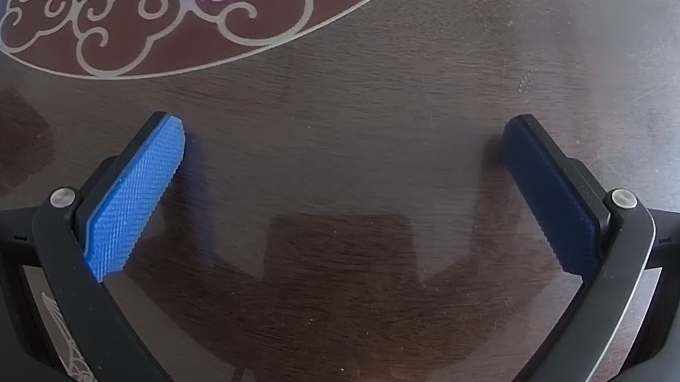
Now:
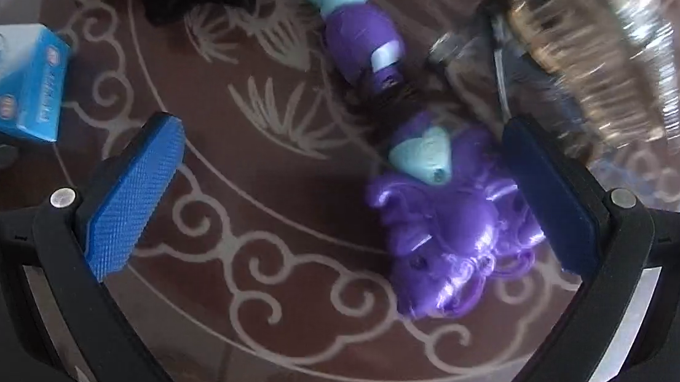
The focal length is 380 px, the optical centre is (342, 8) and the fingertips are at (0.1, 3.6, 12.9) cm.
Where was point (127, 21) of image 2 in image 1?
out of view
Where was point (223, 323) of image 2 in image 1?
[72, 61]
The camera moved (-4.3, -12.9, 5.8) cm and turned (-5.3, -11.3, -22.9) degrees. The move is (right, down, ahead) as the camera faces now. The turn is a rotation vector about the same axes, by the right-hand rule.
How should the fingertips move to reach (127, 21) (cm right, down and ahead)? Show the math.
Same point in image 1: out of view, so can't triangulate
Depth by eye ≈ 13.5 cm
Right of the camera ≈ -8.7 cm
Down from the camera ≈ 0.5 cm
From the fingertips = (right, down, depth) - fingertips = (-8.7, 0.5, 13.5) - (0.1, 3.6, 12.9) = (-8.8, -3.1, 0.6) cm
Would closing now pinch that exact spot? no
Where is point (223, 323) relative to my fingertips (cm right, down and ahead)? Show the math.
Same point in image 1: (72, 61)
Lens distortion: too large to triangulate
Depth by eye ≈ 8.5 cm
Right of the camera ≈ -3.8 cm
Down from the camera ≈ 10.0 cm
From the fingertips = (right, down, depth) - fingertips = (-3.8, 10.0, 8.5) - (0.1, 3.6, 12.9) = (-3.9, 6.4, -4.4) cm
Would closing now pinch that exact spot? no
